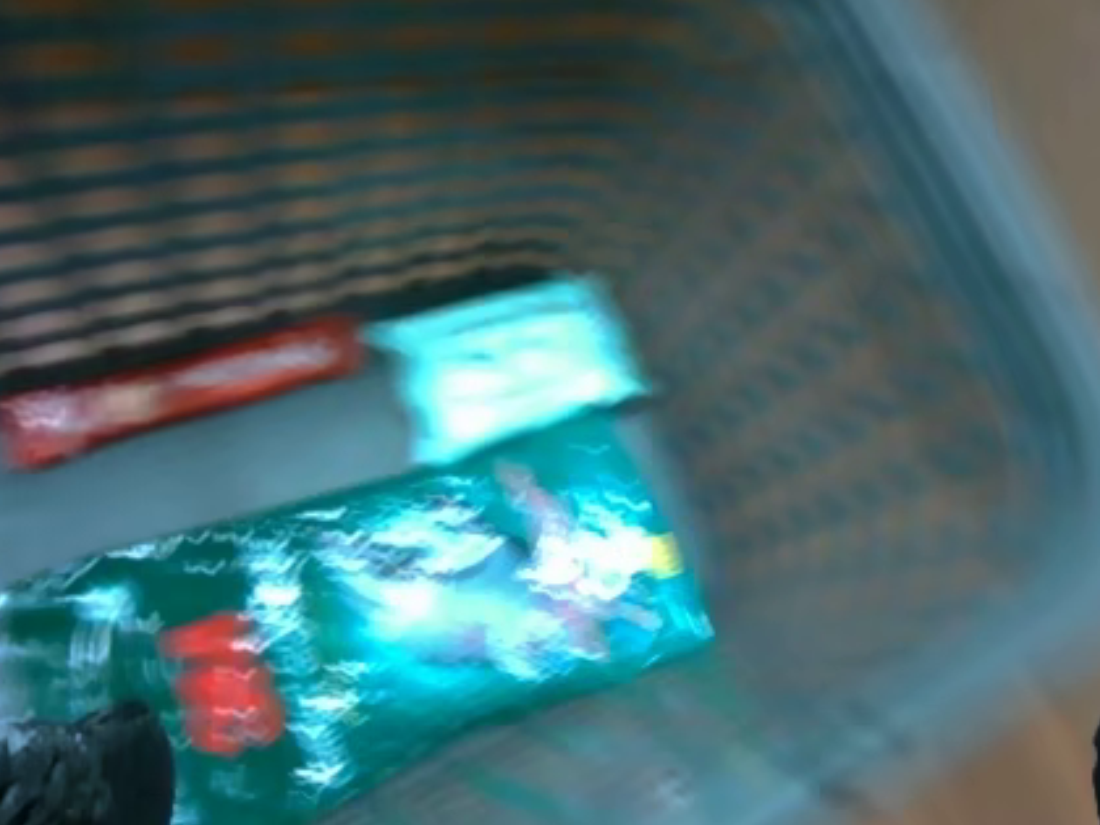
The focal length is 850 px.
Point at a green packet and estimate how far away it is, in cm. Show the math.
Location: (370, 616)
Edge pixels: (286, 508), (405, 764)
Size in the image = √((405 - 286)² + (764 - 508)²) = 282 px
Real size ≈ 12.8 cm
Distance = focal length · real size / size in the image = 850 · 12.8 / 282 = 38.6 cm
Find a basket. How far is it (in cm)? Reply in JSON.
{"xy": [161, 163], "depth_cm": 30.1}
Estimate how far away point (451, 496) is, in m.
0.42
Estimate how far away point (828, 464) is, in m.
0.39
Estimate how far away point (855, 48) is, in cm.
31.9
